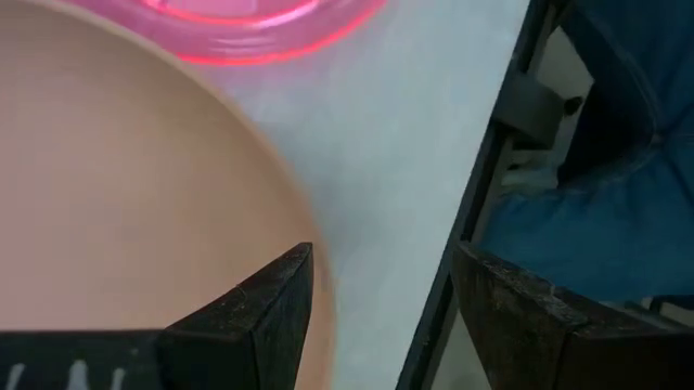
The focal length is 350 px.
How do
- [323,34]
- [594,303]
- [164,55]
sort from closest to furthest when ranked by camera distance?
[594,303] < [164,55] < [323,34]

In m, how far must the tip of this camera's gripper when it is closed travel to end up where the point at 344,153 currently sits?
0.059

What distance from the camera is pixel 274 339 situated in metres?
0.071

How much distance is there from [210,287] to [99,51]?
0.094 metres

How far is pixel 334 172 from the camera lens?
152 millimetres

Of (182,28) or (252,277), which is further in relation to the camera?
(182,28)

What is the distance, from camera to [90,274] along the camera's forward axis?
127mm

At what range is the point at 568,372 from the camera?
5.7cm

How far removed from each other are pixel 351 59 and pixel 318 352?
0.430 feet

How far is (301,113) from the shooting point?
0.144m

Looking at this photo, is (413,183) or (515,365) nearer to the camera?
(515,365)

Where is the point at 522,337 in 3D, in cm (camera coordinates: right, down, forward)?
(3.4, 2.7, 6.9)

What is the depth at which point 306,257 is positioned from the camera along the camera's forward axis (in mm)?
93

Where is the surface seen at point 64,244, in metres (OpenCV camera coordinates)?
(-0.101, 0.016, 0.123)

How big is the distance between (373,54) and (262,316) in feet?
0.406

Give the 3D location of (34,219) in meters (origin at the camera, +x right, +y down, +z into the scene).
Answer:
(-0.108, 0.007, 0.119)

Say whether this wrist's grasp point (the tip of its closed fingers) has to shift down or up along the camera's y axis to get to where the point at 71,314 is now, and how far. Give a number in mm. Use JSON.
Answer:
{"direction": "down", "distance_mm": 23}

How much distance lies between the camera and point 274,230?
14.7 centimetres

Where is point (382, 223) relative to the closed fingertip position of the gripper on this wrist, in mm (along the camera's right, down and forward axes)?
(5, -8, 53)

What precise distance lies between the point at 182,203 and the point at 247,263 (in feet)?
0.115

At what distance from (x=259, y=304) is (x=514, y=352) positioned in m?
0.052

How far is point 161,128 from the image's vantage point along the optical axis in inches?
5.05

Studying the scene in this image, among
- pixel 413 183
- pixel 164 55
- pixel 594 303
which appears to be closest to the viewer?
pixel 594 303

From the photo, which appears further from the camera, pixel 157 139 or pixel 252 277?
pixel 157 139

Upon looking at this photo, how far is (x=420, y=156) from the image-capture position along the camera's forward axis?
0.539ft

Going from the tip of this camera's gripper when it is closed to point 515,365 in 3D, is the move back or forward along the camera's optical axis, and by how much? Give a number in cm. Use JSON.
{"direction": "back", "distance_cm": 3.8}
